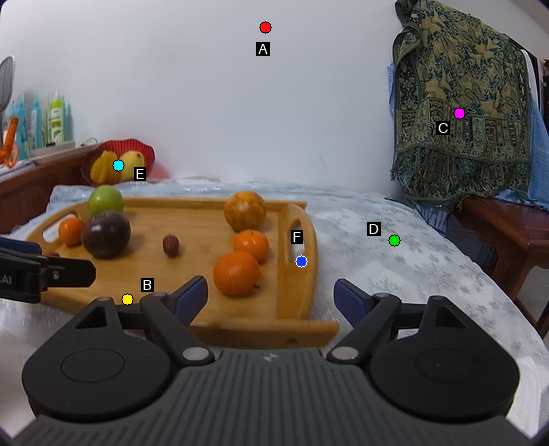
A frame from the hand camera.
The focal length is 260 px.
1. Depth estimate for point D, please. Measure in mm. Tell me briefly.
Around 344mm.
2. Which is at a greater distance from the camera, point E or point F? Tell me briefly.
I think point E.
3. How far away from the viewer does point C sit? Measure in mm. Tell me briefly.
Its depth is about 542mm.
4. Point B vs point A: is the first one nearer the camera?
Yes.
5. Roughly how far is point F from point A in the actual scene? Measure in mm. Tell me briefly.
They're about 697mm apart.
